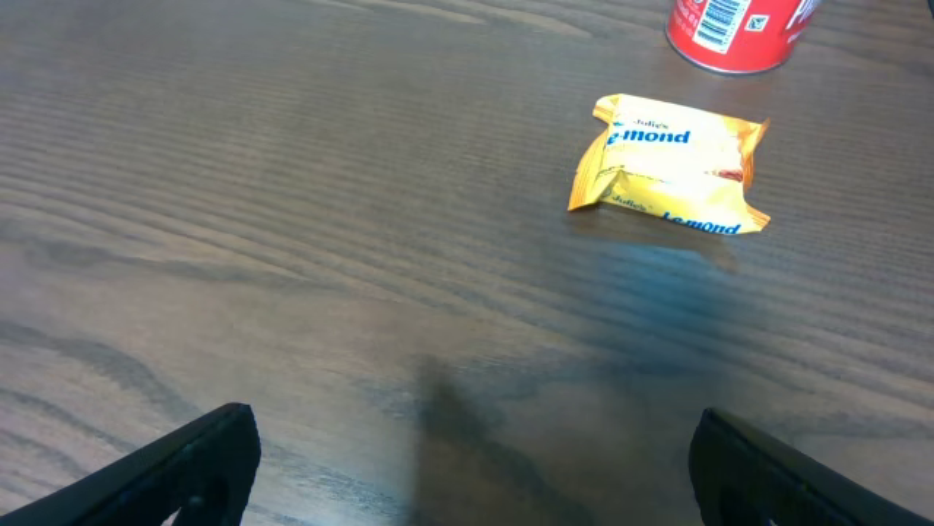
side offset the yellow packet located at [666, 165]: 7.9 centimeters to the right.
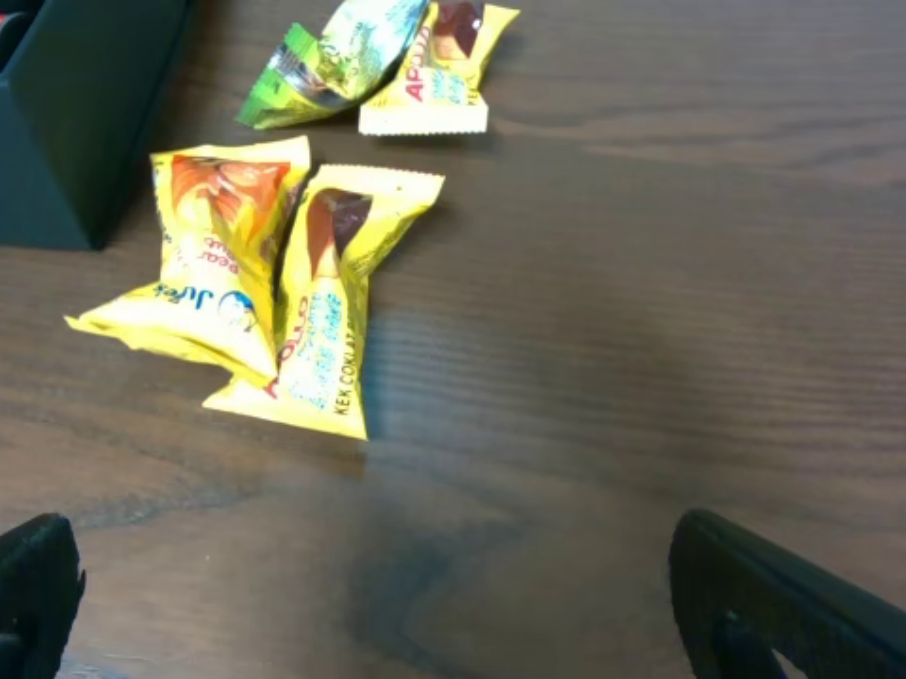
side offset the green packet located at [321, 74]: 1.9 centimeters to the left.
